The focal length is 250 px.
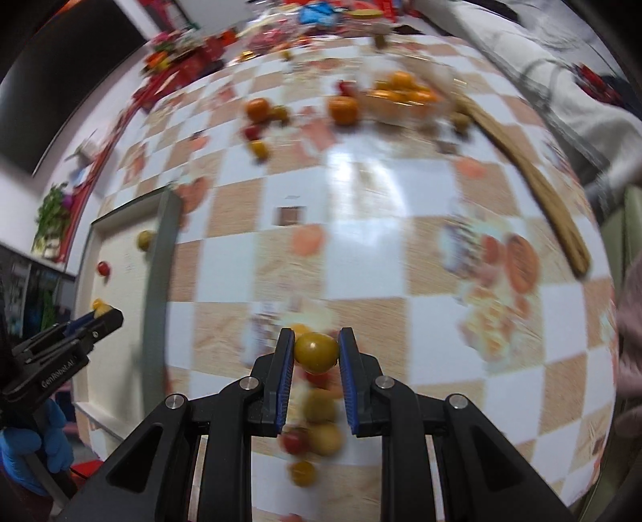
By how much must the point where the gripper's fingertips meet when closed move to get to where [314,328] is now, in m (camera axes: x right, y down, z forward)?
(-0.001, 0.005, 0.057)

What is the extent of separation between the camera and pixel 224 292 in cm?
21.4

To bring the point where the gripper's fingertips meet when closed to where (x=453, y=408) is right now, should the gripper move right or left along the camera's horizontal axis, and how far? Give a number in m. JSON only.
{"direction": "right", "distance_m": 0.041}

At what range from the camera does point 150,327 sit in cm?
20.2

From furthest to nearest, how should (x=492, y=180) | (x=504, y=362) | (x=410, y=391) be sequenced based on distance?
1. (x=492, y=180)
2. (x=504, y=362)
3. (x=410, y=391)

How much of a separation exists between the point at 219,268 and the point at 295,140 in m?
0.163

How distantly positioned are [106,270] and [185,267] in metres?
0.164

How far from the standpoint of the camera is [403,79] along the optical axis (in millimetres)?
205

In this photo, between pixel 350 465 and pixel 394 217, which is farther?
pixel 394 217

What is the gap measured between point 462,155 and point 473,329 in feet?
0.556

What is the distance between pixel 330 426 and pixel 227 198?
0.778ft

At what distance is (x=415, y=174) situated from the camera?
203 mm

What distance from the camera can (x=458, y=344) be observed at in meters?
0.155

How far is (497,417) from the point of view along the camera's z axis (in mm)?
128

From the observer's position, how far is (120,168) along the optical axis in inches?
14.09

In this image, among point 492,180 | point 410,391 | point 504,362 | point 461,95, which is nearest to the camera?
point 410,391

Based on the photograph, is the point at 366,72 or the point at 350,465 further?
the point at 366,72

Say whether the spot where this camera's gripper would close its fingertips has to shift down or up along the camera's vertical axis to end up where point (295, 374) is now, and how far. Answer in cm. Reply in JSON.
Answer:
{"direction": "down", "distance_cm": 4.0}

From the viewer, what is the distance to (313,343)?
110 millimetres

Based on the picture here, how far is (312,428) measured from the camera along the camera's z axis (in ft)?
0.487

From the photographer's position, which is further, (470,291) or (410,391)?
(470,291)

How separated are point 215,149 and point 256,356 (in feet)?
0.875

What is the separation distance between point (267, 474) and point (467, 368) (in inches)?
7.23

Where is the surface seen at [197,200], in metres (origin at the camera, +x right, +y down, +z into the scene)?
(-0.139, -0.088, 0.260)

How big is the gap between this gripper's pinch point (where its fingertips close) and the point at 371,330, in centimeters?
6.2

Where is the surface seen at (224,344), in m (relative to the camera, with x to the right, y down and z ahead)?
(-0.079, 0.061, 0.200)

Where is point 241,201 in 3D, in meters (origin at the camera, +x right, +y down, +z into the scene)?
(-0.076, -0.076, 0.241)
